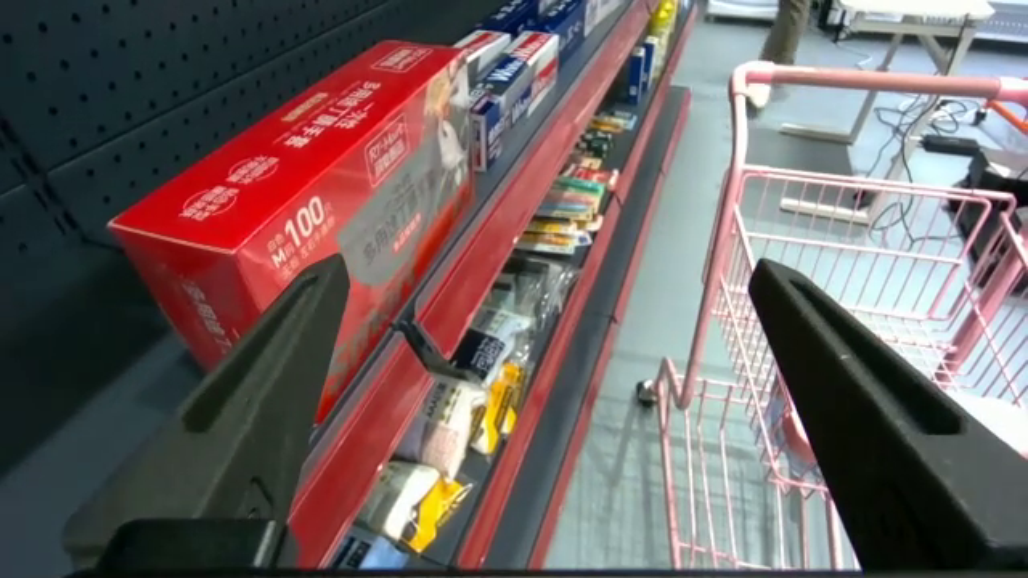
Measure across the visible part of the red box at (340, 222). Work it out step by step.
Physical size ≈ 12.5 cm
Edge pixels: (270, 116), (397, 307)
Size in the image = √((397 − 270)² + (307 − 116)²) = 229 px
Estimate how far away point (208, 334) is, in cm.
25.5
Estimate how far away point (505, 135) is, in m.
0.485
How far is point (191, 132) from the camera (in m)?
0.505
